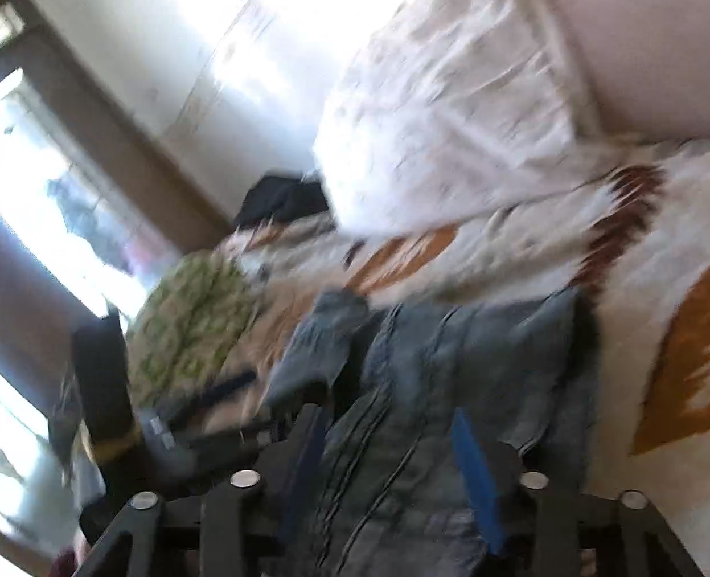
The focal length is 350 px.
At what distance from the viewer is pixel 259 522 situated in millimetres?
65

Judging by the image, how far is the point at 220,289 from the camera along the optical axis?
0.576 meters

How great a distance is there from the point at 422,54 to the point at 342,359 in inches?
14.68

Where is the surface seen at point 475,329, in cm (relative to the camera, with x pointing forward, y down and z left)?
(16.0, 1.9, -5.8)

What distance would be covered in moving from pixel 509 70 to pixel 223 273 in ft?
1.722

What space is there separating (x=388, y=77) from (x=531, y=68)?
18.3 cm

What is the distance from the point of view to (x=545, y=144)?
0.264 metres

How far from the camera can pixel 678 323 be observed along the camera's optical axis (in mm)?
139

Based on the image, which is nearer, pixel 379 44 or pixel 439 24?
pixel 439 24

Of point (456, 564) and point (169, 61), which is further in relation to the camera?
point (169, 61)

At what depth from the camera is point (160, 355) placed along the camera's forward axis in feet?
1.514

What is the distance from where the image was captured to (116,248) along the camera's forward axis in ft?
3.251

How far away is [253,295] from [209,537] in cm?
59.1

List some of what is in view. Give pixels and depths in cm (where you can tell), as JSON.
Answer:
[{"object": "bright window", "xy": [18, 199]}, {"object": "jeans", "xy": [445, 398], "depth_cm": 16.4}]

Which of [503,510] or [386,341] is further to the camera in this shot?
[386,341]

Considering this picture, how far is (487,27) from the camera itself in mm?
296

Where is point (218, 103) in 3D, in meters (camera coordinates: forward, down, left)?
(0.951, -0.598, 0.445)

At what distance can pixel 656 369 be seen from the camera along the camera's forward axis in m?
0.136
